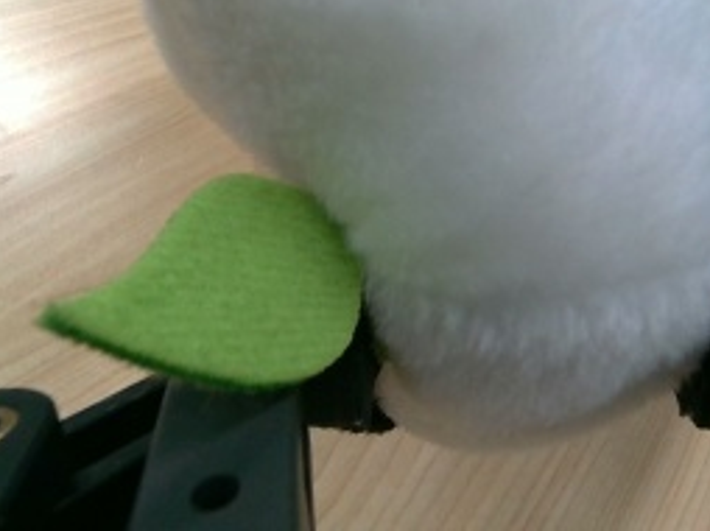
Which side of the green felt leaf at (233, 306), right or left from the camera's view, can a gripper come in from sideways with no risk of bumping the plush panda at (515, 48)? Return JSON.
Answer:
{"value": "left"}
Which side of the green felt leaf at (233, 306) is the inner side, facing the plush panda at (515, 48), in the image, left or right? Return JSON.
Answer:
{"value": "right"}
